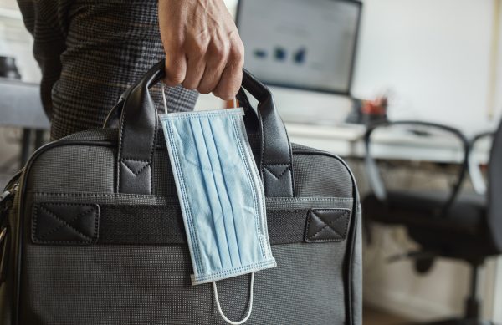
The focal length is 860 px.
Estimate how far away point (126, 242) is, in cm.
119.4
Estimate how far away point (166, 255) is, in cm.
121.5
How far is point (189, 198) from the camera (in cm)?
123.1
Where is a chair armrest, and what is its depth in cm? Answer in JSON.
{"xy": [376, 171], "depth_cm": 262.6}
